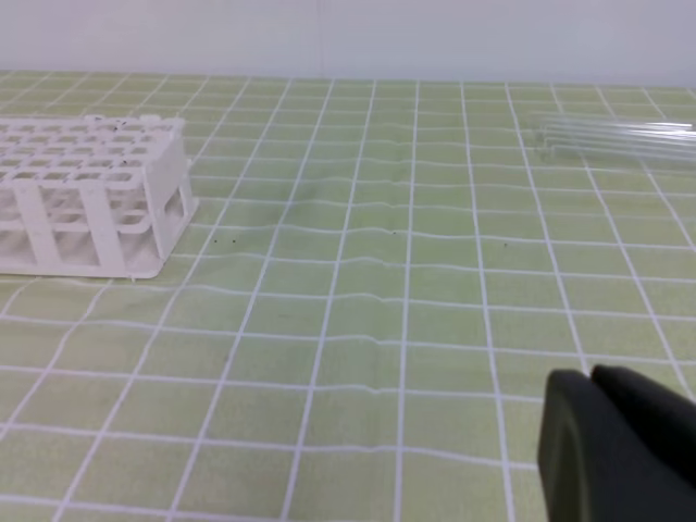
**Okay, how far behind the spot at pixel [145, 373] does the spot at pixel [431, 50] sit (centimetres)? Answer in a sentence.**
The spot at pixel [431, 50] is 38.7 centimeters farther back.

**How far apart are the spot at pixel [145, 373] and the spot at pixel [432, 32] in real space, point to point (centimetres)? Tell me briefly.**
Just about 53.5 centimeters.

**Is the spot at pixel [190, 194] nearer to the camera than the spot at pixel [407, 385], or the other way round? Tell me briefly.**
The spot at pixel [407, 385], I think.

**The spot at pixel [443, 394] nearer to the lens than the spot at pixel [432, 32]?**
Yes

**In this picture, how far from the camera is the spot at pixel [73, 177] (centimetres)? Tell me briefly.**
39.6 centimeters.

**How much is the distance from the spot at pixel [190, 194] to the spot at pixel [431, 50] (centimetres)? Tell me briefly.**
About 38.2 centimeters.

